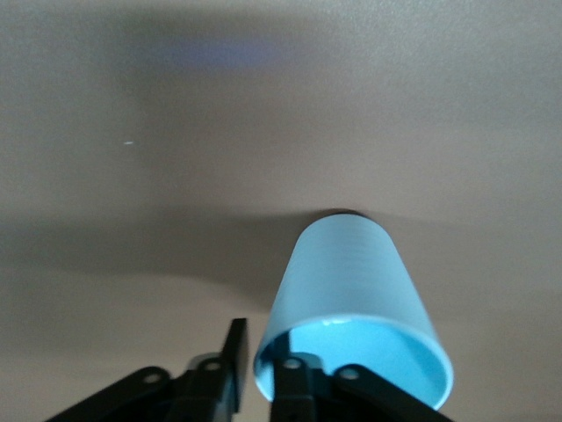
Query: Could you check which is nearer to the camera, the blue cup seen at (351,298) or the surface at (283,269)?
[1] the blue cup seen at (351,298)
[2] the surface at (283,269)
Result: 1
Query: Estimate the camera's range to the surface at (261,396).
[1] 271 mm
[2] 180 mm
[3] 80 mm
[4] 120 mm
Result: 1
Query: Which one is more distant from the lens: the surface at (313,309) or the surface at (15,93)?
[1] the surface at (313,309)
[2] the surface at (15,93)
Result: 2
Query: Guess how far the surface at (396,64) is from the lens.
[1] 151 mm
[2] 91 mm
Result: 1
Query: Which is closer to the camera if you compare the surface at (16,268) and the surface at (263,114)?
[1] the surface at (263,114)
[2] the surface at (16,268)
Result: 1
